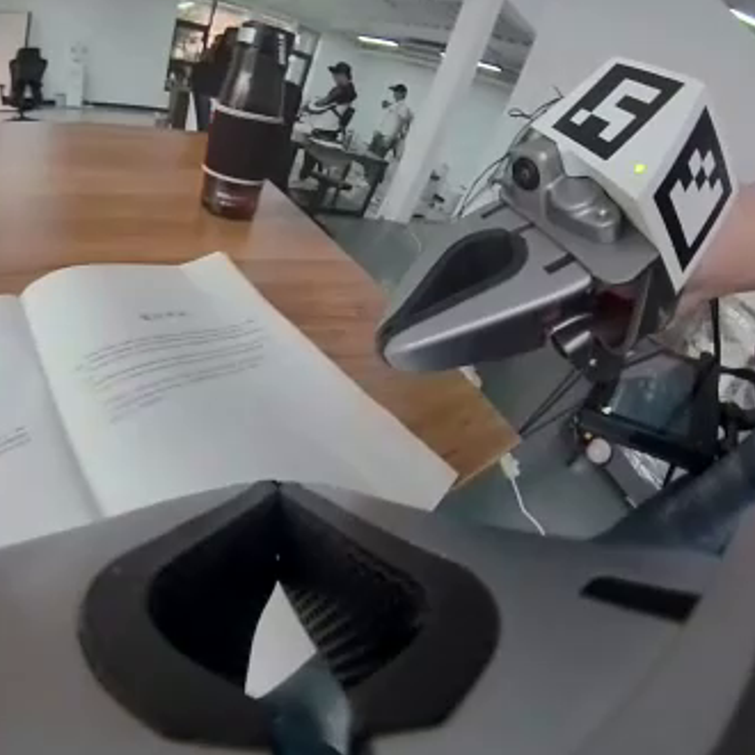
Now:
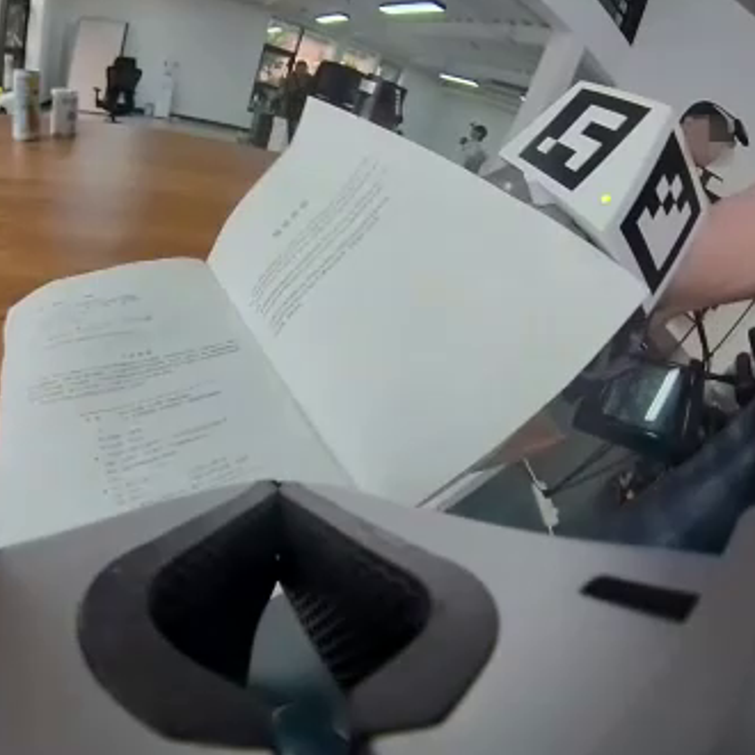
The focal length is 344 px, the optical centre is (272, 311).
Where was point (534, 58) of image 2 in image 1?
[452, 13]
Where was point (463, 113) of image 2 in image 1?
[382, 74]
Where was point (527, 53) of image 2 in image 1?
[445, 9]
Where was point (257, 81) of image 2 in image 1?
[172, 58]
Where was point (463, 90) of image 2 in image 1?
[381, 50]
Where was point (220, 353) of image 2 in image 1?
[14, 448]
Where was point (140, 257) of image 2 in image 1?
out of view
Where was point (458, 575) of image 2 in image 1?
on the gripper
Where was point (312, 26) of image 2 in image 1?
out of view
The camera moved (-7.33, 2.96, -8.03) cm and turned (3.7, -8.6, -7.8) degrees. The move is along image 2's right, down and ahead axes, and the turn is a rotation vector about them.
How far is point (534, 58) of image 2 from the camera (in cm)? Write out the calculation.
Same point in image 1: (452, 13)
Lens distortion: too large to triangulate
Depth by eye: about 292.3 cm
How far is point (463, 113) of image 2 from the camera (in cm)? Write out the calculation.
Same point in image 1: (382, 74)
Lens distortion: too large to triangulate
Depth by eye: about 424.3 cm
